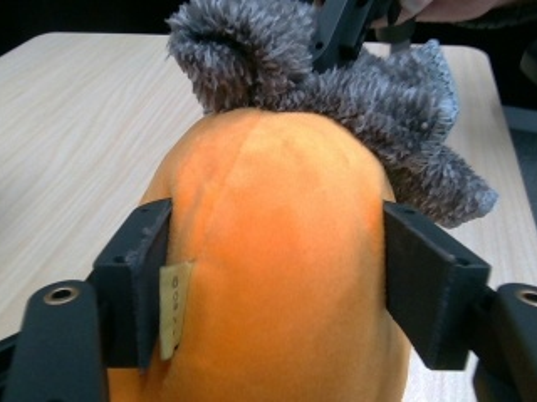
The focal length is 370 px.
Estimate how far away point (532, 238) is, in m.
0.216
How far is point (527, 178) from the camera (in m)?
1.148
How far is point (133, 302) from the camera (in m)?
0.064
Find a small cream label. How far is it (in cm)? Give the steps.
Location: (173, 309)
Edge pixels: (176, 265), (176, 347)
Size in the image = 347 − 265 = 82 px
True size ≈ 1.6 cm
Distance = focal length × true size / size in the image = 370 × 1.6 / 82 = 7.2 cm
